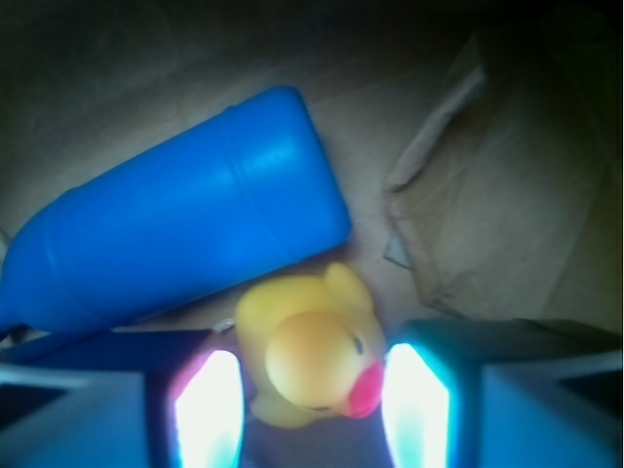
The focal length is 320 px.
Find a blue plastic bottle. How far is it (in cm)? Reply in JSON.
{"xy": [175, 234], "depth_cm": 5.8}
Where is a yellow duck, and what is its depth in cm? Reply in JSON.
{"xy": [311, 346], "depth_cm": 5.8}
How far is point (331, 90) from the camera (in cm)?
8.3
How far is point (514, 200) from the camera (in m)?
0.07
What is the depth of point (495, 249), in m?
0.07
